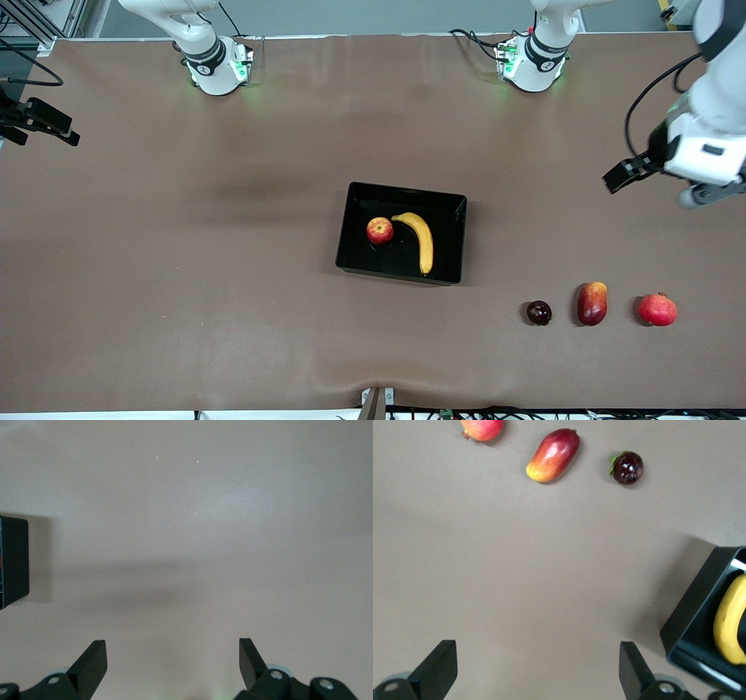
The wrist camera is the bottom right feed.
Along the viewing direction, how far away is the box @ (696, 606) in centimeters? 49.3
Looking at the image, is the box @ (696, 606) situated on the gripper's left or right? right
